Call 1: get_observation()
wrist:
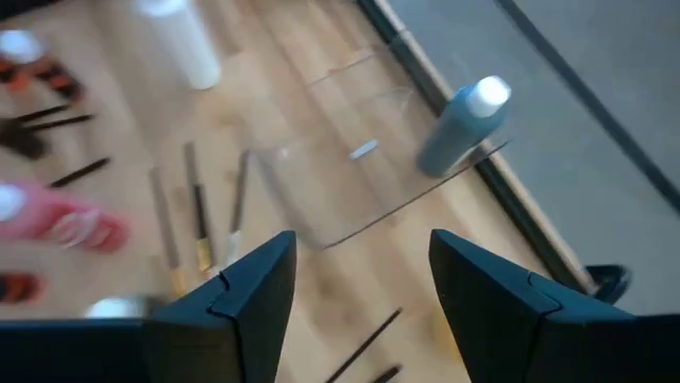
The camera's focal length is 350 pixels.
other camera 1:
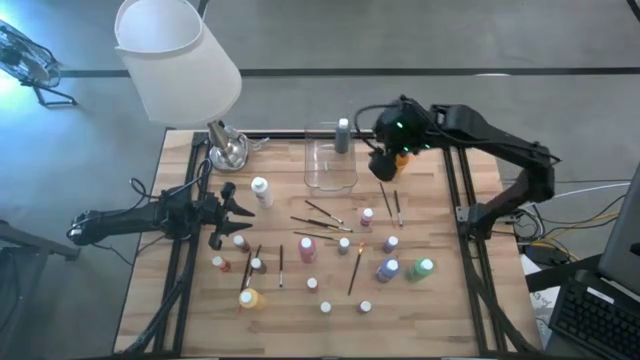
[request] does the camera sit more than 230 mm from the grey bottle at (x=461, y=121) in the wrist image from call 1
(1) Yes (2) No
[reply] (1)
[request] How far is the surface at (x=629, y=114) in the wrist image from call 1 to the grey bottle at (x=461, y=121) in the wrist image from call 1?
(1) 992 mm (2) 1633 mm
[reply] (2)
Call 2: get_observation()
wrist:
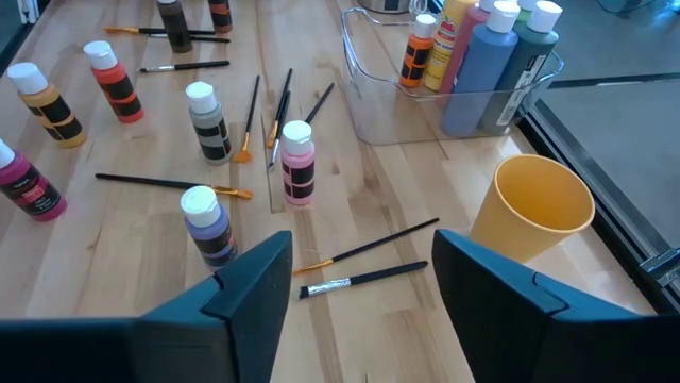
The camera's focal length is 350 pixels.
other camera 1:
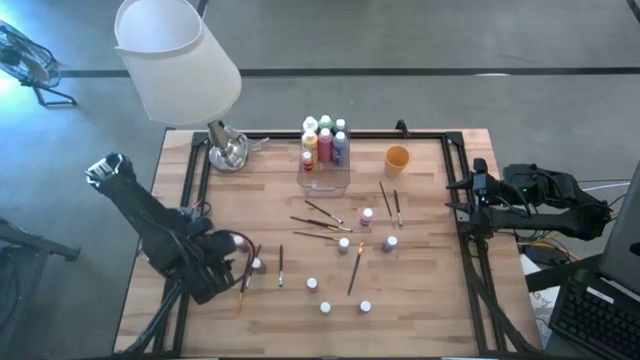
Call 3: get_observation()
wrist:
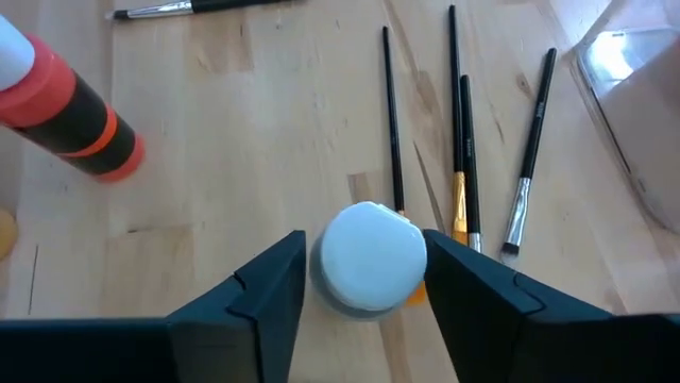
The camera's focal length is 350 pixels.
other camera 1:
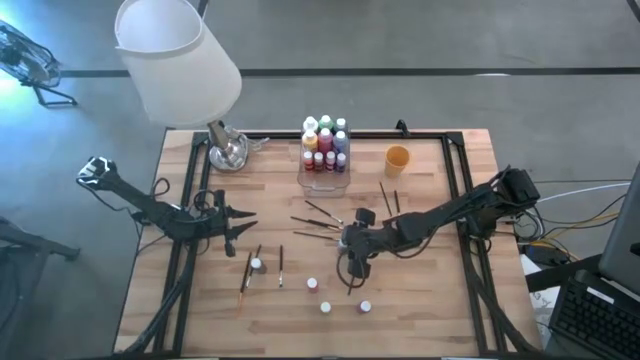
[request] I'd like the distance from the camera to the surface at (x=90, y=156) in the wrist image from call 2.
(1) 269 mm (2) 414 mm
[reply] (2)
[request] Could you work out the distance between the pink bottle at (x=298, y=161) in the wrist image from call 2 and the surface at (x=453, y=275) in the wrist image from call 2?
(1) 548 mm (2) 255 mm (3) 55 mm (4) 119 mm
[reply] (2)
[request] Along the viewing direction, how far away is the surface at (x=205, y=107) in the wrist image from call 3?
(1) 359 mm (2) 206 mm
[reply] (2)
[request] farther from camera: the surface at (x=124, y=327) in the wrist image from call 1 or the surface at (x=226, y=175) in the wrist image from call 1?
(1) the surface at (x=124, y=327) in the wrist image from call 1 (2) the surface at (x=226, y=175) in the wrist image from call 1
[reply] (2)
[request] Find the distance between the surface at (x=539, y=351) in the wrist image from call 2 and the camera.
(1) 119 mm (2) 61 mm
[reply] (2)
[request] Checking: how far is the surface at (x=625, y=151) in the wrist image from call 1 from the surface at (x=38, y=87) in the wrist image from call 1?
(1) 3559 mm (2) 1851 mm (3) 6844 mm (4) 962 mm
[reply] (2)
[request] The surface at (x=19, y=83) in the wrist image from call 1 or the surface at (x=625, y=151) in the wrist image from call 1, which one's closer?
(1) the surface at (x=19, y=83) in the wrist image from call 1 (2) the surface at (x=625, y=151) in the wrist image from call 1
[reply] (1)
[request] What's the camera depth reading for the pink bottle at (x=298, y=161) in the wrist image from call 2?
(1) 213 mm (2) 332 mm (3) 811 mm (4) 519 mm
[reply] (2)
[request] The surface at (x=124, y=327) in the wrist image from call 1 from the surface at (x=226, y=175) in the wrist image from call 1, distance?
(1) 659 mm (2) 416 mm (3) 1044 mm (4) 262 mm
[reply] (2)
